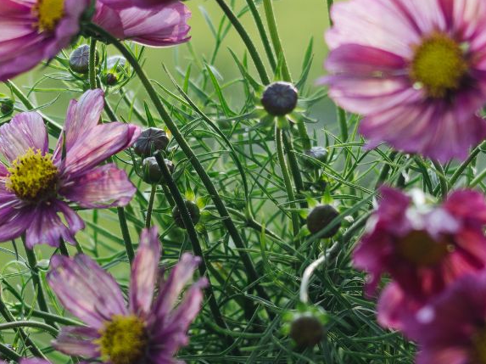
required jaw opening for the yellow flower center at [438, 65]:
0.02 meters
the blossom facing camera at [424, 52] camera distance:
0.56 meters
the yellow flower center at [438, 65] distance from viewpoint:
0.55 meters
